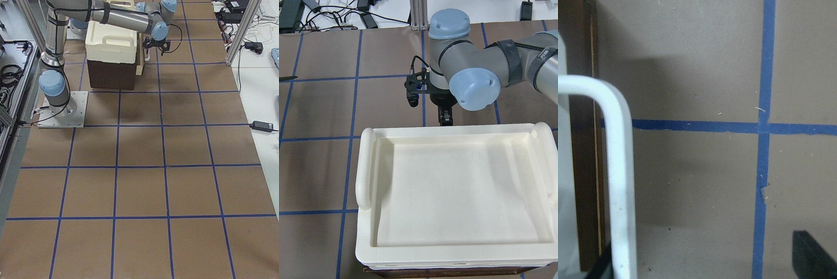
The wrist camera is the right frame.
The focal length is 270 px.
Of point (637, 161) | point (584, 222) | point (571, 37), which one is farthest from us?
point (637, 161)

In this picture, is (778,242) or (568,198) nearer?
(568,198)

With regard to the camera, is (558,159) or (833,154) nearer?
(558,159)

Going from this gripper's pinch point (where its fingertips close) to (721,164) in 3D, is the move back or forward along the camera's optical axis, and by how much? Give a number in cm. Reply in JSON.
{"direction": "forward", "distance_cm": 9.6}

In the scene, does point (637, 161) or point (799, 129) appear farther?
point (637, 161)

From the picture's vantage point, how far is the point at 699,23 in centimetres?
24.4

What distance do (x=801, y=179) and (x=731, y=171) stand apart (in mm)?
63

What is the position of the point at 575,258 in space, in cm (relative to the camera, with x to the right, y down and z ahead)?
(-7.0, 6.9, 15.2)

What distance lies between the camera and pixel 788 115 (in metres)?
0.24

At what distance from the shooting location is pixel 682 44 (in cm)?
24.8

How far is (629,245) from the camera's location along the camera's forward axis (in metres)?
0.13

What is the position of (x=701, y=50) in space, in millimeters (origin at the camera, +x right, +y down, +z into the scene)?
(4, -81, 246)

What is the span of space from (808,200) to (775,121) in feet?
0.26

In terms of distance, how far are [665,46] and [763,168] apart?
0.14 meters

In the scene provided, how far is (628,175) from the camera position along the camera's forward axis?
13.1cm

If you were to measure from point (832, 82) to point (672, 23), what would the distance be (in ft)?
0.49

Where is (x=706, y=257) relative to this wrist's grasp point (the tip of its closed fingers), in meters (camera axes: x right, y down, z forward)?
(0.003, 0.060, 0.109)

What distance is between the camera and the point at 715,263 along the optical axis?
26.8 centimetres

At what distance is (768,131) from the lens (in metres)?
0.25

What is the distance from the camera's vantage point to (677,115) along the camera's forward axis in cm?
25.6

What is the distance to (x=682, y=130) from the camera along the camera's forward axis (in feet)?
0.84

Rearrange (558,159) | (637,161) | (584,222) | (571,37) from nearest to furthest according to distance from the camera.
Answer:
(558,159) → (571,37) → (584,222) → (637,161)

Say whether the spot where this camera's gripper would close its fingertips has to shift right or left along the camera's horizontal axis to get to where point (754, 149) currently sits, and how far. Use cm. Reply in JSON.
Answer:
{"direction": "right", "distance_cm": 4.6}

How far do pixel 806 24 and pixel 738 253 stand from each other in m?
0.22

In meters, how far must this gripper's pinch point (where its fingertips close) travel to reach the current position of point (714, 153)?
0.11

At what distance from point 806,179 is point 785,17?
0.471 ft

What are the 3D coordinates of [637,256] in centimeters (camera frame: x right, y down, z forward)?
(-6.3, 12.2, 27.9)
